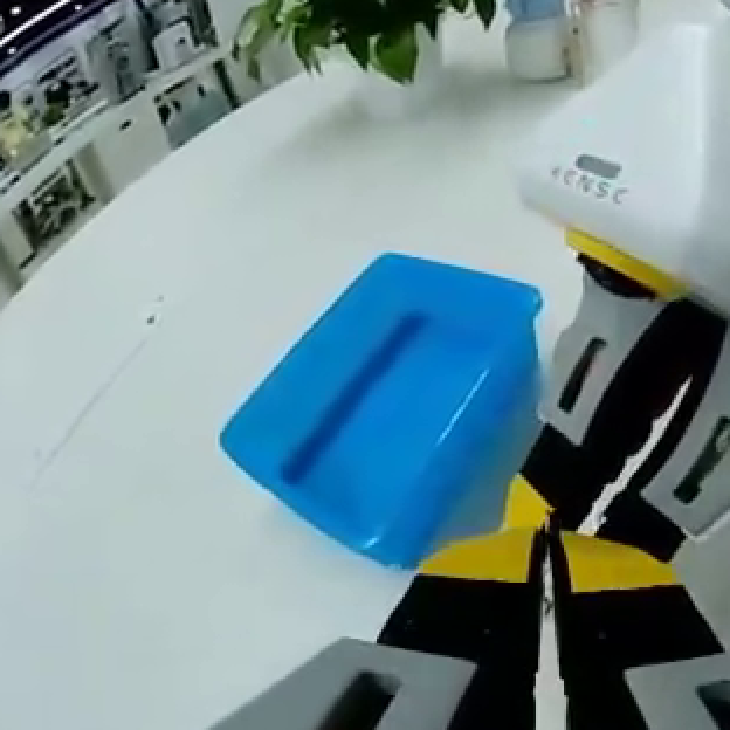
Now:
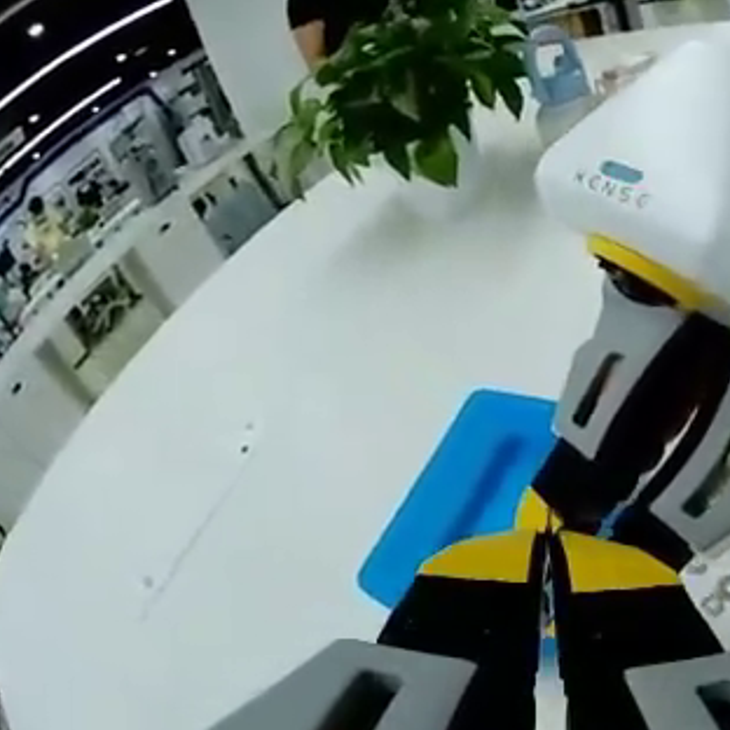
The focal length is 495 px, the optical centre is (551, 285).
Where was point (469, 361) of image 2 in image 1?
[394, 240]
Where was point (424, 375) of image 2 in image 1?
[343, 255]
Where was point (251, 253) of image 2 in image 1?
[199, 145]
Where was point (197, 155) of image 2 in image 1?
[170, 58]
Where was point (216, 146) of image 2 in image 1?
[190, 52]
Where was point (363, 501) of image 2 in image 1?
[255, 375]
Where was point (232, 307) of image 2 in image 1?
[173, 191]
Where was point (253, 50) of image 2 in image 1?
out of view
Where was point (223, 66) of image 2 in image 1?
out of view
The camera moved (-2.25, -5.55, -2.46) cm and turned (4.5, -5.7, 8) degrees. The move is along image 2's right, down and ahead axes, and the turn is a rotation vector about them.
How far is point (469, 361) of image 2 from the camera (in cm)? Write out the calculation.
In image 1: (394, 240)
Lens distortion: too large to triangulate
Estimated depth ≈ 45.3 cm
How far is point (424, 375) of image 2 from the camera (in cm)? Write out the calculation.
In image 1: (343, 255)
Lens distortion: too large to triangulate
Estimated depth ≈ 45.3 cm
